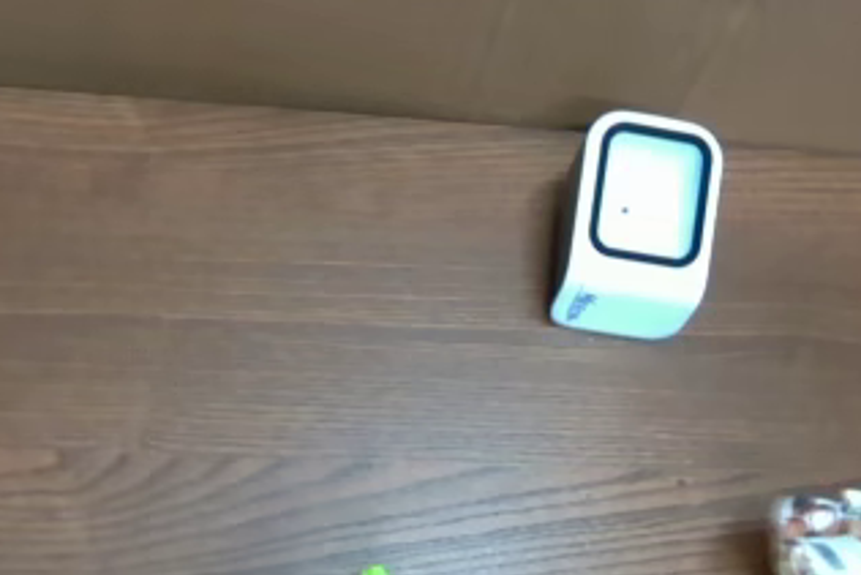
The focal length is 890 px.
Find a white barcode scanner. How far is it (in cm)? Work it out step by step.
Location: (649, 167)
Edge pixels: (621, 333), (653, 115)
Span in the image = √((653 − 621)² + (333 − 115)²) = 220 px
Actual span ≈ 13.8 cm
Distance from the camera = focal length × actual span / span in the image = 890 × 13.8 / 220 = 55.8 cm
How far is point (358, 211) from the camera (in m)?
0.604
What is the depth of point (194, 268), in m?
0.574
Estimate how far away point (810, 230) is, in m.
0.654
